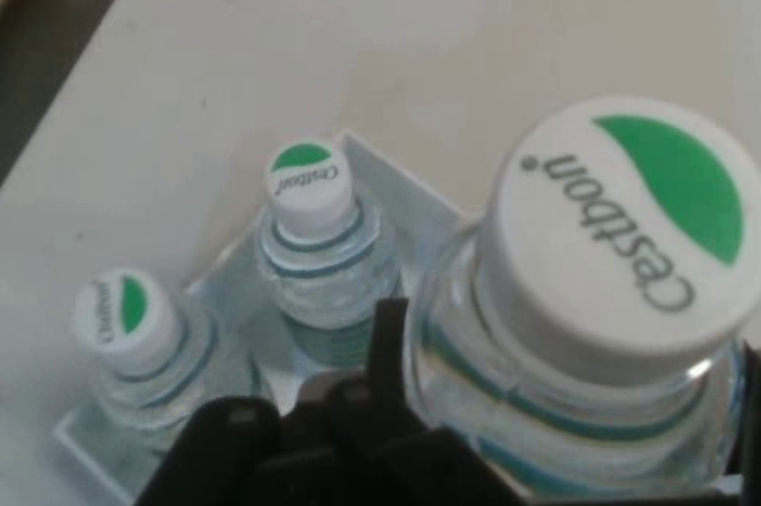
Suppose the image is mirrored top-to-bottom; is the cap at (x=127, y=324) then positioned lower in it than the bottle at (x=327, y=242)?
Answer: no
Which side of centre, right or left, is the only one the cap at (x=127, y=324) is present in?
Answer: left
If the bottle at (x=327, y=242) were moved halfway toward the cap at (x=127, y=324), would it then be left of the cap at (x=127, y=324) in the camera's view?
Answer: no
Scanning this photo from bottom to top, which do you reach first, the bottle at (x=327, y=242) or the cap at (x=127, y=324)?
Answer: the cap
